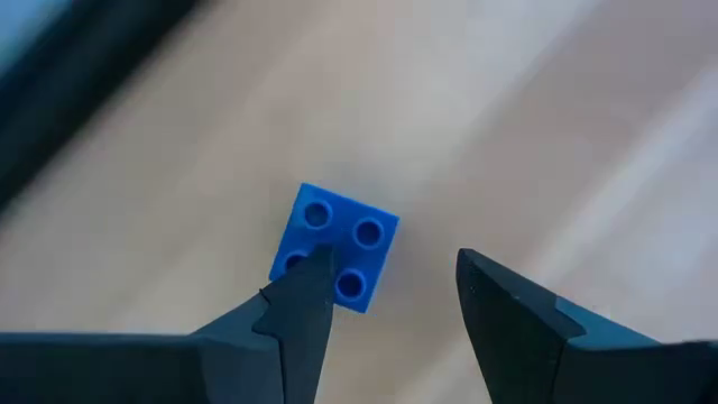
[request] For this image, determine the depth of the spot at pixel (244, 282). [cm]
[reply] Maybe 12.3 cm.
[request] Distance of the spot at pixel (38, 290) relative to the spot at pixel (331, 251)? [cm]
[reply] Somewhere around 10.4 cm.
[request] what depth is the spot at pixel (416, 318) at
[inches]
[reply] It's 4.9 in away.
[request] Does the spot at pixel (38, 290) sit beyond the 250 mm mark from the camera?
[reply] no
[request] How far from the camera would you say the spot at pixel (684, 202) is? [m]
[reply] I'd say 0.122 m.
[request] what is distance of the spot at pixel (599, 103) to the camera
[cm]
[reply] Around 11.9 cm.
